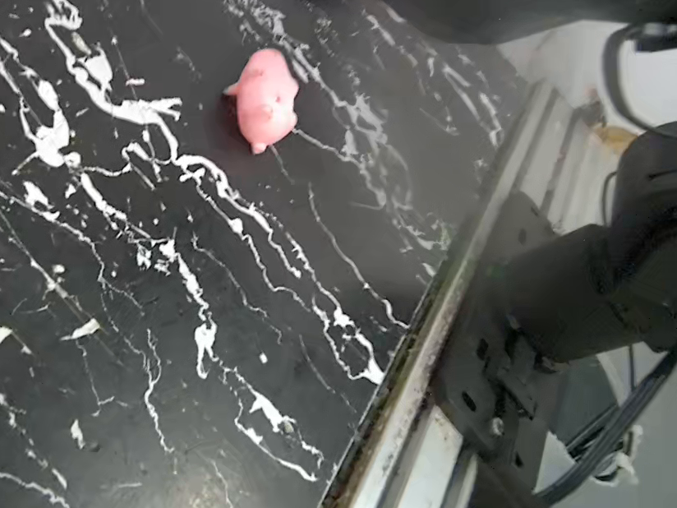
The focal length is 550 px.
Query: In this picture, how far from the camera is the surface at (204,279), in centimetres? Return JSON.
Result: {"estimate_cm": 24.4}
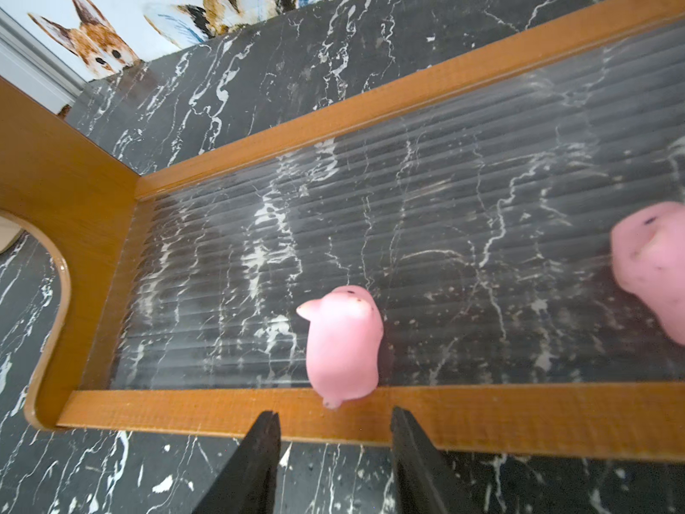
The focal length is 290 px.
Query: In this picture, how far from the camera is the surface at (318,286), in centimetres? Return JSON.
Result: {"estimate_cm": 17.1}
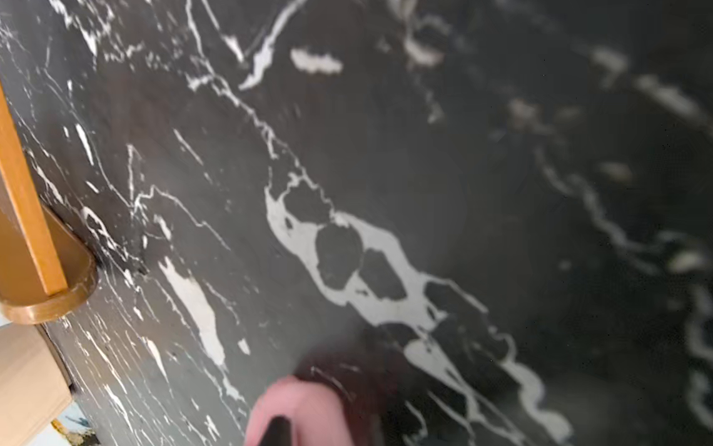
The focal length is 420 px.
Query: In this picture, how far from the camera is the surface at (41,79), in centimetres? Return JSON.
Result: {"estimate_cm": 14.8}
